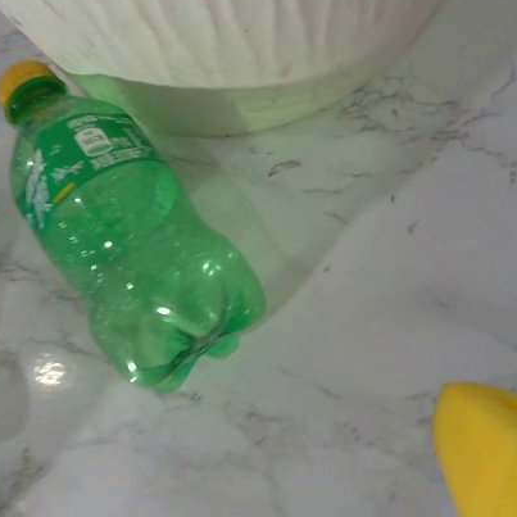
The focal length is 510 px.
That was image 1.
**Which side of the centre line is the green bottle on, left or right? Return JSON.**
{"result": "left"}

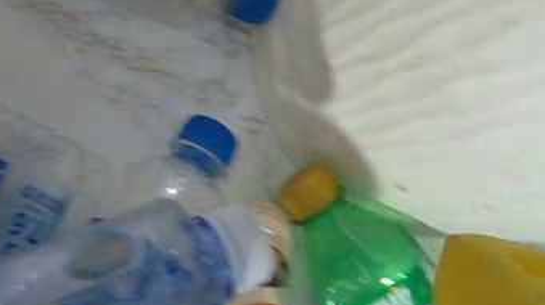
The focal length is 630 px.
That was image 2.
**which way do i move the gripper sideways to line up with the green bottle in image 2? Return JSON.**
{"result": "right"}

